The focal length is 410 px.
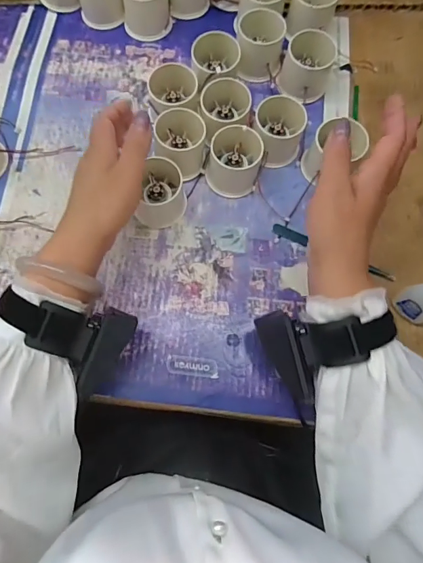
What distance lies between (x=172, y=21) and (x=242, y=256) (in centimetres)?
30.9

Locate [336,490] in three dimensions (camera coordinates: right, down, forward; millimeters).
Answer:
(96, 162, 325)

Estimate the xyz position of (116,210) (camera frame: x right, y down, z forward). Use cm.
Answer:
(-7.2, -5.4, 30.3)

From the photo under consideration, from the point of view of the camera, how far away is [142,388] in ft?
1.21

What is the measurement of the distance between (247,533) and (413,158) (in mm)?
402

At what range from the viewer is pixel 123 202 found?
1.006ft

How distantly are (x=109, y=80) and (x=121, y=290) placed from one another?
24.9 cm

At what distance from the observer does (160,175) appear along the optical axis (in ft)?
1.35

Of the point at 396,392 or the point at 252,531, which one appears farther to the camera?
the point at 396,392

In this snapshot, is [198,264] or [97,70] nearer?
[198,264]

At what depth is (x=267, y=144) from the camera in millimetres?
443

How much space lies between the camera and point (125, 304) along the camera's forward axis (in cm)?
39.3

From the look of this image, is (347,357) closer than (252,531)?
No

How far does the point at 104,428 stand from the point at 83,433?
0.076 feet

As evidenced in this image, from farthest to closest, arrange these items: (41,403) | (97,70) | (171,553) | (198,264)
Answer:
(97,70), (198,264), (41,403), (171,553)

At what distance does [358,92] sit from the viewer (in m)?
0.47

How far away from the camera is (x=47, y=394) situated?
0.958 feet

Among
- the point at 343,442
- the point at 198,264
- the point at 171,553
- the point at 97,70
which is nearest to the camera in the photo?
the point at 171,553

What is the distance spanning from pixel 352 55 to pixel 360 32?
3.7 cm

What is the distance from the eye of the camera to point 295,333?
0.33 meters

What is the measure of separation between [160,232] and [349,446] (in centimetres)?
25.5

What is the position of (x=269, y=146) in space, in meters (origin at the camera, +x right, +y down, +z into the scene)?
(0.062, -0.147, 0.443)

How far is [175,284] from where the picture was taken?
1.314ft
